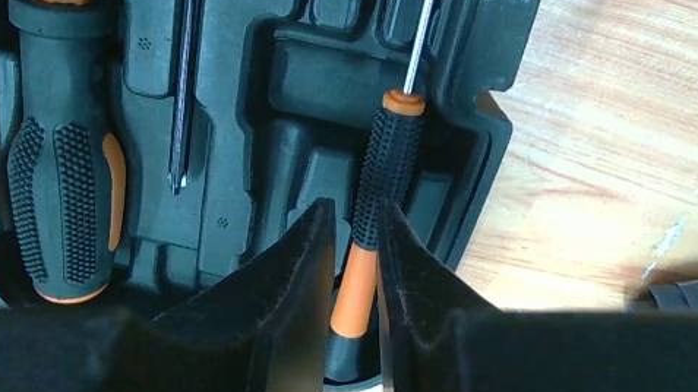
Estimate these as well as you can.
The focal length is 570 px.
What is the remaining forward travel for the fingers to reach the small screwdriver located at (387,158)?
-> 1.4 cm
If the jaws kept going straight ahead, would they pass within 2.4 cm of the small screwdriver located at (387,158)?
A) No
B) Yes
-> B) Yes
